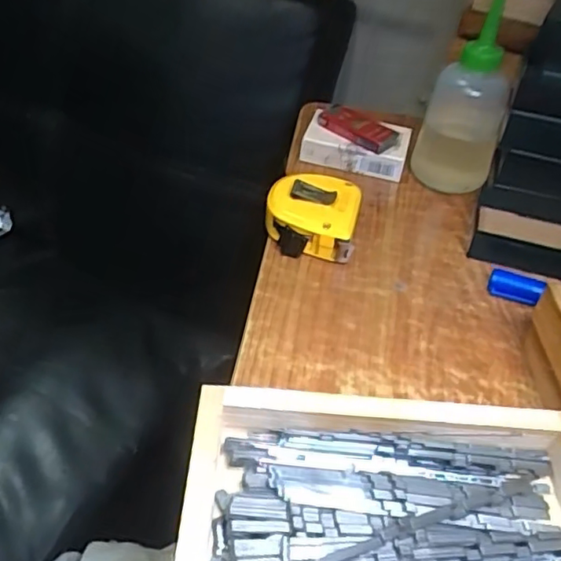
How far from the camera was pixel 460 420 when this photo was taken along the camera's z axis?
298mm

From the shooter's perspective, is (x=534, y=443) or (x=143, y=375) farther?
(x=143, y=375)

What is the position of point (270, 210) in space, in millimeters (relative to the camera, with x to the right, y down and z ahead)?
(-7, -51, 421)

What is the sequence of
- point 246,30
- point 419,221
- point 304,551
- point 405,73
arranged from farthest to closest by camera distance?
point 405,73 → point 246,30 → point 419,221 → point 304,551

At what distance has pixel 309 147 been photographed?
50.7cm

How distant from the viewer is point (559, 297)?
325mm

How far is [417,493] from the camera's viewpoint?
0.284m

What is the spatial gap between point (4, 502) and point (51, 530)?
0.207 feet

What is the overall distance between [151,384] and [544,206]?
1.720 ft

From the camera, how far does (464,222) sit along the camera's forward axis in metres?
0.472

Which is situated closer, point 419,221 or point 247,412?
point 247,412

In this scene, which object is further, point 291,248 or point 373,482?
point 291,248

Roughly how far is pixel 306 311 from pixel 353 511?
0.477 feet

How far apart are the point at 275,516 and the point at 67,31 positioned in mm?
849

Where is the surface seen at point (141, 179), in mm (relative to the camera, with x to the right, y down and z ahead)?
(-215, -156, 898)

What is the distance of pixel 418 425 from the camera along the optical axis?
29.9cm

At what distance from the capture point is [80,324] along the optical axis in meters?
0.828

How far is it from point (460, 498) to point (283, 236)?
21.1 cm

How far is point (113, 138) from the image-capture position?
882 millimetres

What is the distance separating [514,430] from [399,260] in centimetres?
16.3

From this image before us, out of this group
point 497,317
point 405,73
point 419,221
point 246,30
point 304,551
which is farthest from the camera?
point 405,73

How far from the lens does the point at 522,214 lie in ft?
1.550

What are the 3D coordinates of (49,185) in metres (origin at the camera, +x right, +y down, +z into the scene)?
(-0.394, -0.163, 0.997)
